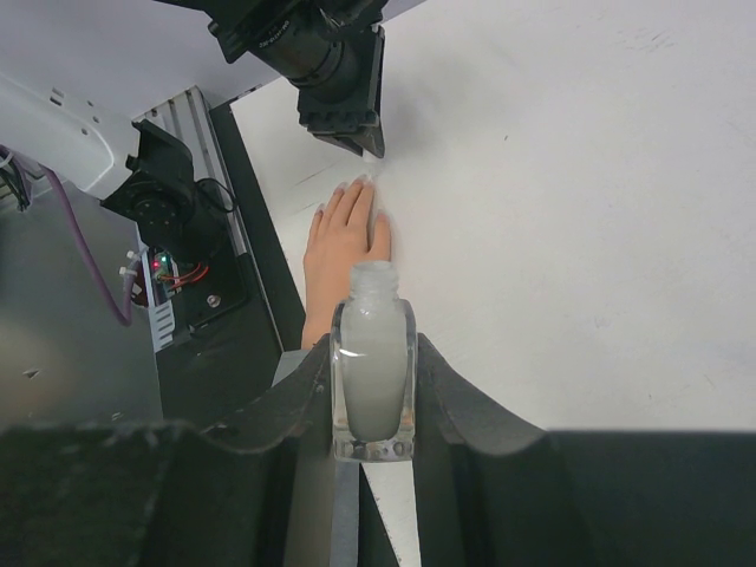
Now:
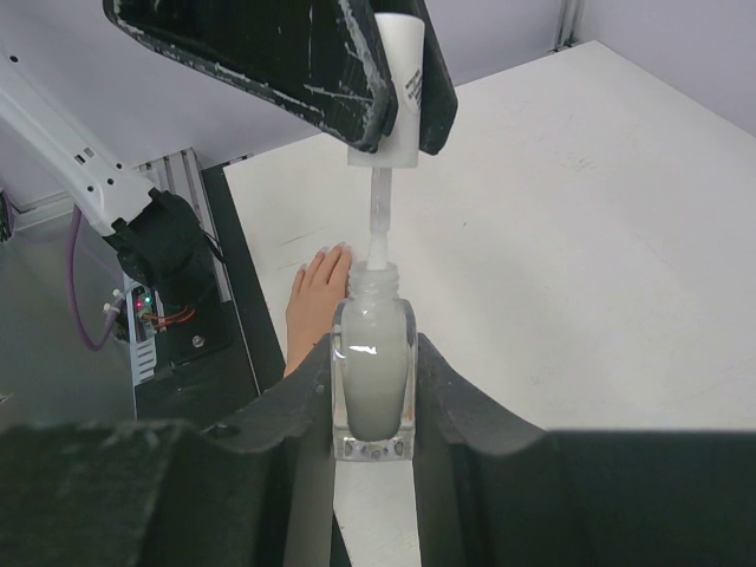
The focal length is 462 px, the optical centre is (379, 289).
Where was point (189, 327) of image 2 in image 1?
[204, 286]
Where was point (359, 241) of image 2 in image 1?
[382, 171]
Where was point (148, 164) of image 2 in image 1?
[153, 111]
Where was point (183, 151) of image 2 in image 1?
[188, 91]
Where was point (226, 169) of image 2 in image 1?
[233, 105]
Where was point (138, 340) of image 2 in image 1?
[156, 304]
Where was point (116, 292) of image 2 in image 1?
[130, 254]
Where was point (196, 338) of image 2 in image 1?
[211, 297]
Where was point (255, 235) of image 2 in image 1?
[268, 177]
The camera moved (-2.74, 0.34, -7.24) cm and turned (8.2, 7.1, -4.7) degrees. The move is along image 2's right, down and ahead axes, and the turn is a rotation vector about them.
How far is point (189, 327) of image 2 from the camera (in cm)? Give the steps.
In image 1: (204, 286)
Lens distortion: small
With the camera's turn undone = (204, 286) rotated by (-8.2, -7.1, 4.7) degrees = (131, 336)
Shift in x = 131 − 189 = -58 px
Pixels from centre = 131 − 379 = -248 px
Depth = (focal length × move right − pixels from centre × move ahead) ÷ shift = (462 × (-2.74) − (-248) × (-7.24)) ÷ (-58) = (-1265.88 − 1795.52) ÷ (-58) = -3061.4 ÷ (-58) = 52.8 cm
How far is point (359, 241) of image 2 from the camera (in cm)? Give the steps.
In image 1: (382, 171)
Lens distortion: small
With the camera's turn undone = (382, 171) rotated by (-8.2, -7.1, 4.7) degrees = (332, 237)
Shift in x = 332 − 359 = -27 px
Pixels from centre = 332 − 379 = -47 px
Depth = (focal length × move right − pixels from centre × move ahead) ÷ shift = (462 × (-2.74) − (-47) × (-7.24)) ÷ (-27) = (-1265.88 − 340.28) ÷ (-27) = -1606.16 ÷ (-27) = 59.5 cm
